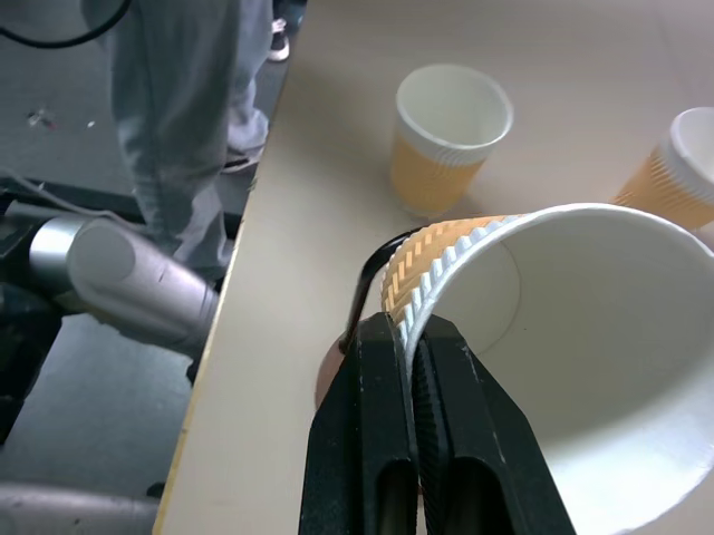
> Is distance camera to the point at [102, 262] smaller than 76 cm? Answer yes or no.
Yes.
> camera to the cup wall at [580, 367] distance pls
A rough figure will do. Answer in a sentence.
The depth is 12 cm.
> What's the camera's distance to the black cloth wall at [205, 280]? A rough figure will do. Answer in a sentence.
I don't see a black cloth wall.
